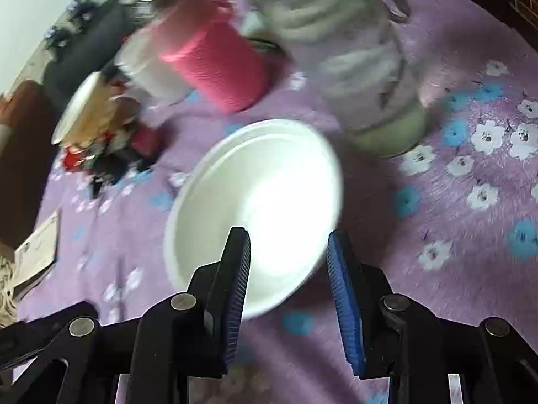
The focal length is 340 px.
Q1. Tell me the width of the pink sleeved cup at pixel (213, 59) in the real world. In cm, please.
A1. 7.2 centimeters

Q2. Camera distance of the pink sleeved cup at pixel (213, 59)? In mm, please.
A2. 312 millimeters

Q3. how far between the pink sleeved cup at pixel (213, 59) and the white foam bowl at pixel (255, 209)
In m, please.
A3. 0.148 meters

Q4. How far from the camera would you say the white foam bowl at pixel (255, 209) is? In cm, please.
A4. 27.3 centimeters

